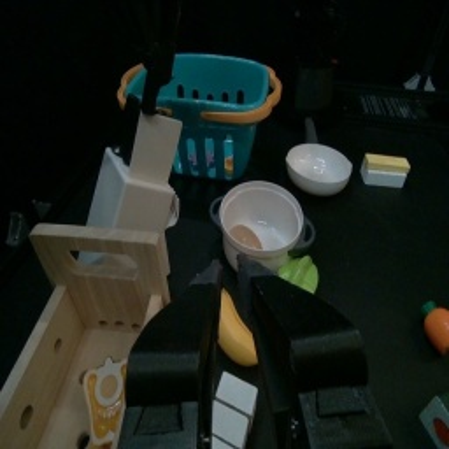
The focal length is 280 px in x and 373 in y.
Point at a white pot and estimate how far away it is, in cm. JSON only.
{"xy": [260, 225], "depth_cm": 43.4}
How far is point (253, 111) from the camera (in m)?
0.406
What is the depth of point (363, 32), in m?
0.744
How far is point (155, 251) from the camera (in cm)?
24.5
